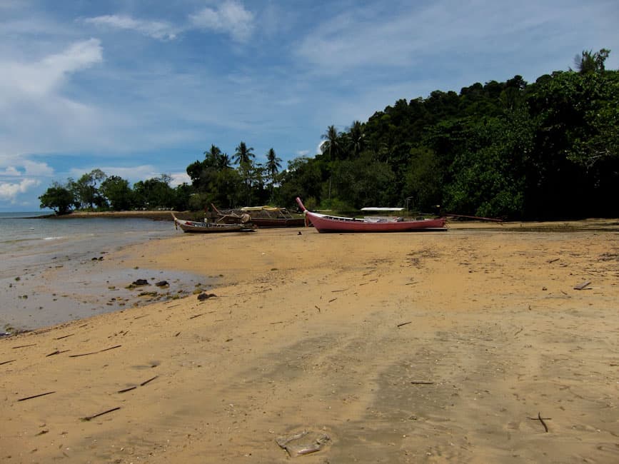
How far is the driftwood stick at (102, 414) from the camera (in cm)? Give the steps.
Opposite edges: (81, 420), (120, 408)
Physical size ≈ 33.9 cm
Size in pixels = √((120 - 81)² + (420 - 408)²) = 41 px
Focal length ≈ 410 px
Distance from the camera = focal length · physical size / size in pixels = 410 · 33.9 / 41 = 339.0 cm
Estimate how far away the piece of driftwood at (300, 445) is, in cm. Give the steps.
Opposite edges: (281, 449), (330, 436)
Physical size ≈ 34.8 cm
Size in pixels = √((330 - 281)² + (449 - 436)²) = 51 px
Distance from the camera = focal length · physical size / size in pixels = 410 · 34.8 / 51 = 279.8 cm
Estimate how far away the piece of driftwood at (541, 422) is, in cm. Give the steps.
Opposite edges: (530, 417), (548, 432)
Physical size ≈ 16.8 cm
Size in pixels = √((548 - 530)² + (432 - 417)²) = 23 px
Distance from the camera = focal length · physical size / size in pixels = 410 · 16.8 / 23 = 299.5 cm
